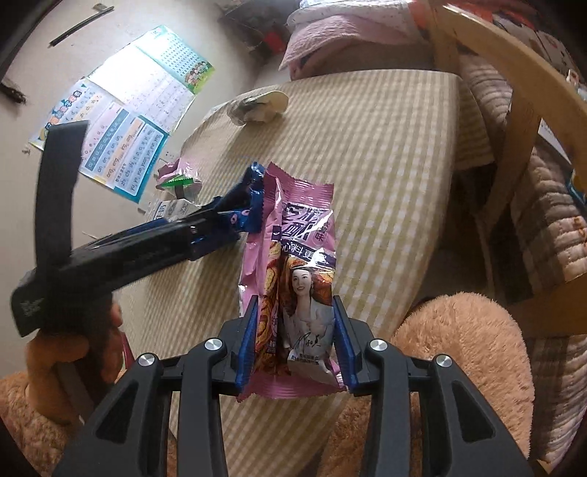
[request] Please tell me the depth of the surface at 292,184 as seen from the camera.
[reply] 15.1 cm
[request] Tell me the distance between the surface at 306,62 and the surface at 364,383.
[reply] 42.3 cm
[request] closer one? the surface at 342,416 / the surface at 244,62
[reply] The surface at 342,416
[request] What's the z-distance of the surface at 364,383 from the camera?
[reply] 6.2 cm
